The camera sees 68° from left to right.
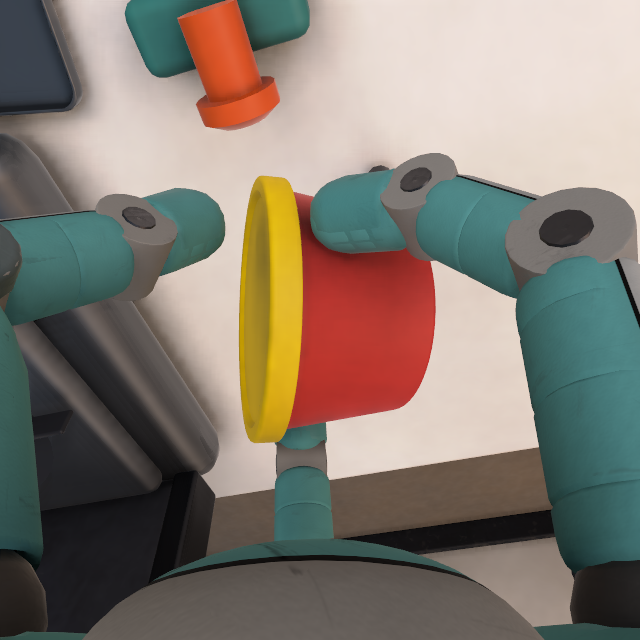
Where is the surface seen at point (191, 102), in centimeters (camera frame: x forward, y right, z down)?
(35.8, -9.7, -16.5)

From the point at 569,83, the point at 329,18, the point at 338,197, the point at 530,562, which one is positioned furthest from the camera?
the point at 530,562

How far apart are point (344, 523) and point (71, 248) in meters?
2.453

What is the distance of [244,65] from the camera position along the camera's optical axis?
0.277 meters

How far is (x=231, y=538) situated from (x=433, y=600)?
265.3 cm

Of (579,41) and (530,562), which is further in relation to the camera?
(530,562)

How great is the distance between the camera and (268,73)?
0.347 m

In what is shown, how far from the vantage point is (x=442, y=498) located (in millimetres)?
2191

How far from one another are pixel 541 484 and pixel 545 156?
2.108m

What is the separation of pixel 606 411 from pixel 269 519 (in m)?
2.434

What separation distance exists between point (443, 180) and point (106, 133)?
0.345 metres

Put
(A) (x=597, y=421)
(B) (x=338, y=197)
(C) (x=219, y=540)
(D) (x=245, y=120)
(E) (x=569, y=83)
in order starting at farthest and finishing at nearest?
(C) (x=219, y=540) > (E) (x=569, y=83) > (D) (x=245, y=120) > (B) (x=338, y=197) > (A) (x=597, y=421)

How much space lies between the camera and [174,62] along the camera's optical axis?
298 mm

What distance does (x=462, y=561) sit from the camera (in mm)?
2221

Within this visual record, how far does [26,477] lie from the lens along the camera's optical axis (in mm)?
67

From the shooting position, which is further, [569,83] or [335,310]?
[569,83]

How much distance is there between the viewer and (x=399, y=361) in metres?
0.150

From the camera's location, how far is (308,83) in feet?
1.153

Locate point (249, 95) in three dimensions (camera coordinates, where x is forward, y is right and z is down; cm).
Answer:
(27.9, -4.2, -13.2)

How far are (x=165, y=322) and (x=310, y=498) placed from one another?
36.4 cm

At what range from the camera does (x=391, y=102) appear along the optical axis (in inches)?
14.21

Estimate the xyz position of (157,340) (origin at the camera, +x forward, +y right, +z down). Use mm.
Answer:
(492, -169, 21)

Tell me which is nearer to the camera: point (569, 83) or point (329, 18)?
point (329, 18)
